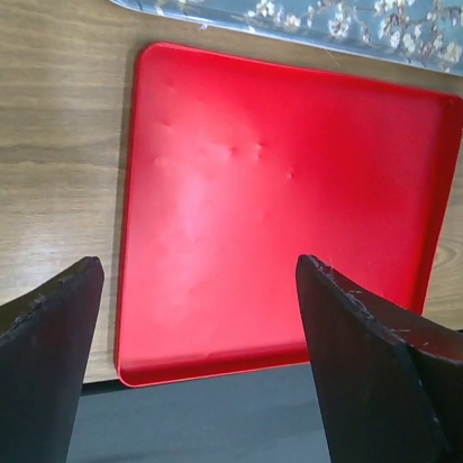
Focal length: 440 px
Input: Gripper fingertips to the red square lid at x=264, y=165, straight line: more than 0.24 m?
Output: no
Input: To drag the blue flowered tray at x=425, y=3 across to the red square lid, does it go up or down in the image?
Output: down
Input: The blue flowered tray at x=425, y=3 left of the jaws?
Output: no
